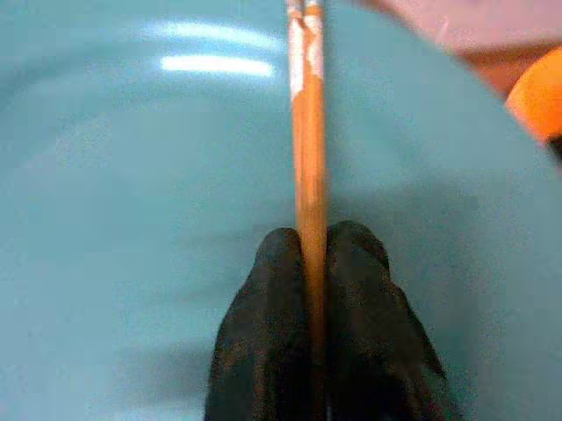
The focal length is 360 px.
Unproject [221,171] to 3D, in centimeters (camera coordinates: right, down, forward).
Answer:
(-2.0, -1.2, 12.2)

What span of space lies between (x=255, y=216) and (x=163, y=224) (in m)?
0.029

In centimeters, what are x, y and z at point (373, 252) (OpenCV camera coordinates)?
(2.3, 1.2, 8.8)

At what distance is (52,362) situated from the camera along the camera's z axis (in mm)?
93

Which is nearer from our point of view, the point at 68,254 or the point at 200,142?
the point at 68,254

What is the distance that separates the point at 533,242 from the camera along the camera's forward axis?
0.330 ft

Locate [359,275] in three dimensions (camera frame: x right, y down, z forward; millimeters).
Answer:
(16, 14, 71)

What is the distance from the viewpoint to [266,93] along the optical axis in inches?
5.16

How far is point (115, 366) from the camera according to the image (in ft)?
0.304

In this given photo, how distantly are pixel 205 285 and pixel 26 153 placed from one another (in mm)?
80

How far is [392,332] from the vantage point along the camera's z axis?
0.061m

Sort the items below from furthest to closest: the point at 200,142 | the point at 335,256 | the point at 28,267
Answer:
the point at 200,142, the point at 28,267, the point at 335,256

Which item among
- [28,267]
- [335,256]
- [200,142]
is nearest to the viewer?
[335,256]

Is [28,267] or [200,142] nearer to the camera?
[28,267]

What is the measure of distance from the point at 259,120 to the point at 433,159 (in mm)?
62

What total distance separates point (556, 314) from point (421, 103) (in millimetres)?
74

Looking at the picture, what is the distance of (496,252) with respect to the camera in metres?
0.101

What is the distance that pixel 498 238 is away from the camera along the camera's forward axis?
0.103m

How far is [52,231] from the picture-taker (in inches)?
4.31

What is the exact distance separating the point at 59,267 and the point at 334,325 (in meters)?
0.085

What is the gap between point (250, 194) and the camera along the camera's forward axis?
11.7 centimetres

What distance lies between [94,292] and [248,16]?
0.105m
